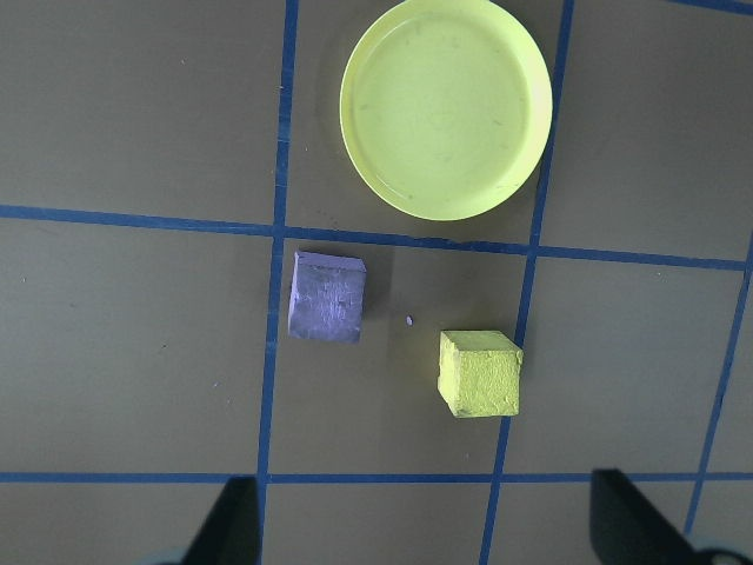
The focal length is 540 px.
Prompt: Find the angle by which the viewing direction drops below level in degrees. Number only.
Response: 75

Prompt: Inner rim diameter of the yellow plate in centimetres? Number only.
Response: 17

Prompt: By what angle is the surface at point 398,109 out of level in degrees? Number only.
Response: 1

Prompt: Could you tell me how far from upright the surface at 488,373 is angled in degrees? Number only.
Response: 89

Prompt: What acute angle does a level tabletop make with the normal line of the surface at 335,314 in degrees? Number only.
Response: 89

